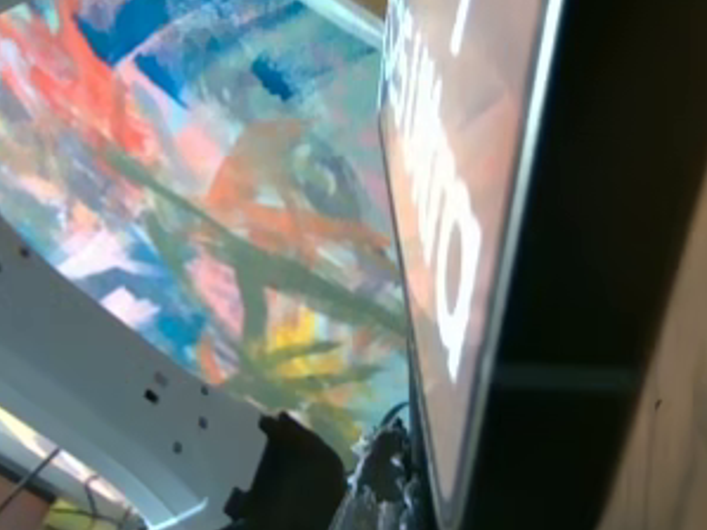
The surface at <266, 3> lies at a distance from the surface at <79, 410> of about 63.4 cm.
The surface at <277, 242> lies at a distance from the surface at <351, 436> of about 48.8 cm.
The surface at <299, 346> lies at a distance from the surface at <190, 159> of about 39.3 cm.
